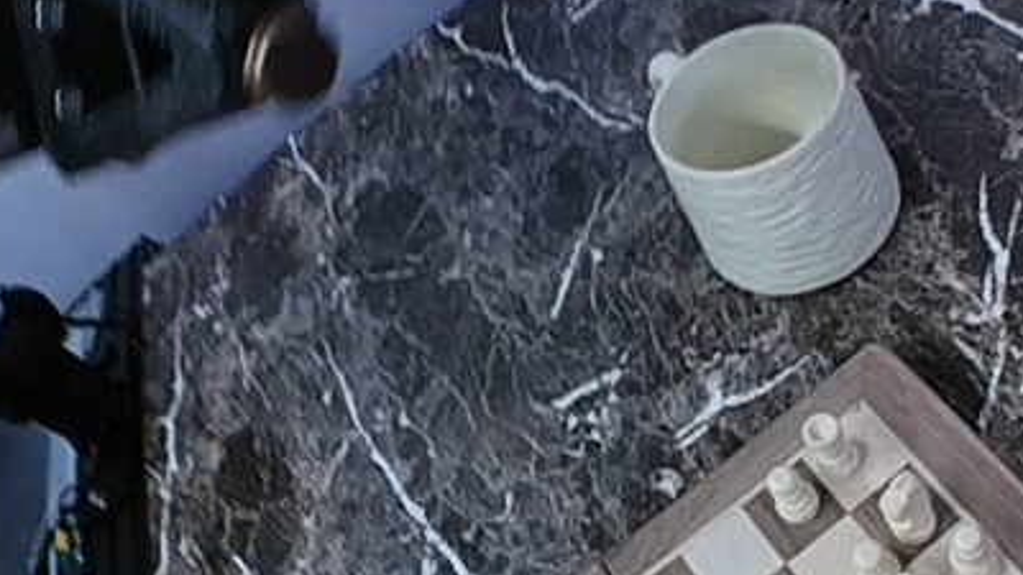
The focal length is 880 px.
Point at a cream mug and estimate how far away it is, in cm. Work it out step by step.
Position in the image: (748, 85)
Edges: (719, 40), (833, 283)
Apparent span = sqrt((833 - 719)**2 + (283 - 40)**2) = 268 px
True span ~ 12.3 cm
Distance = focal length * true span / apparent span = 880 * 12.3 / 268 = 40.4 cm
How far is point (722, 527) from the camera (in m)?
0.333
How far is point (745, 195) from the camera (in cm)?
34.6
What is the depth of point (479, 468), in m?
0.435
